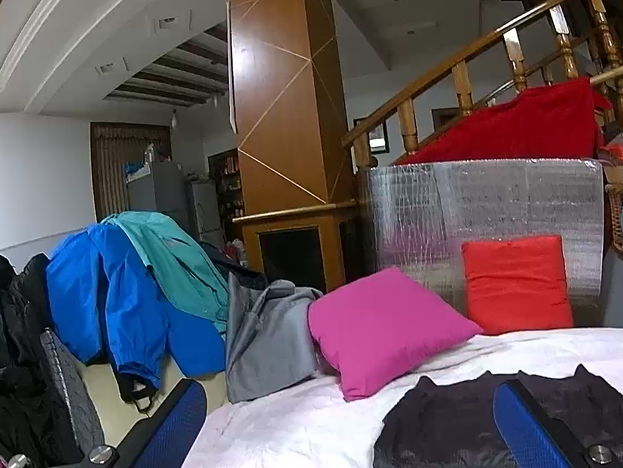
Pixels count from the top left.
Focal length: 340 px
[request] What's the camera's distance to the black quilted nylon garment at column 441, row 440?
A) 1.910 metres
B) 0.503 metres
C) 3.723 metres
D) 0.980 metres
[reply] B) 0.503 metres
[request] Before I do anything, I need to know how wide the plump magenta pillow at column 382, row 324 is.
A) 0.350 metres
B) 1.135 metres
C) 0.767 metres
D) 0.518 metres
[reply] A) 0.350 metres
[request] What's the camera's distance to the plump magenta pillow at column 382, row 324?
A) 0.847 metres
B) 0.385 metres
C) 1.860 metres
[reply] A) 0.847 metres
